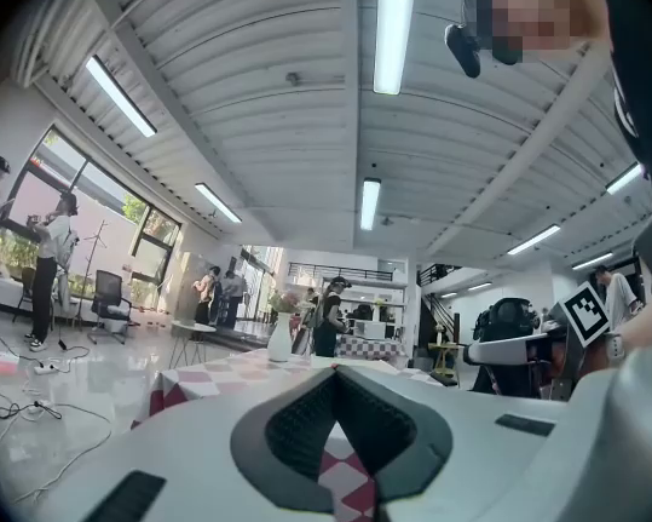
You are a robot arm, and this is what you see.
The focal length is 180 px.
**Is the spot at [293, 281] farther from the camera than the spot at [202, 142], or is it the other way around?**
The spot at [293, 281].

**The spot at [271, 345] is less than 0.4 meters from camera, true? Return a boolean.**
False

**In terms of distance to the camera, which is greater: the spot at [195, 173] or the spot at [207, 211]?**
The spot at [207, 211].

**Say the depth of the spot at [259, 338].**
4.18 meters.

